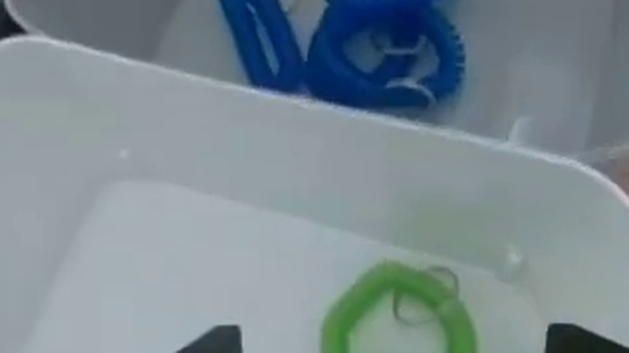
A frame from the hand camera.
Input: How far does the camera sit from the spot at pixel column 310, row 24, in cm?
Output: The depth is 26.3 cm.
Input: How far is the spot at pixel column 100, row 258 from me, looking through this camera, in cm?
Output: Estimated at 23.3 cm.
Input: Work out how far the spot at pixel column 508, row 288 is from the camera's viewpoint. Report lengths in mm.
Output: That's 207 mm.
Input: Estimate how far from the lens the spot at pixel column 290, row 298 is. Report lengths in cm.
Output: It's 21.6 cm away.
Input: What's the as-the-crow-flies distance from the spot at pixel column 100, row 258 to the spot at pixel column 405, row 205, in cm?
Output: Looks like 11.4 cm.
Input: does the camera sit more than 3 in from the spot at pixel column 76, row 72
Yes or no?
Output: Yes
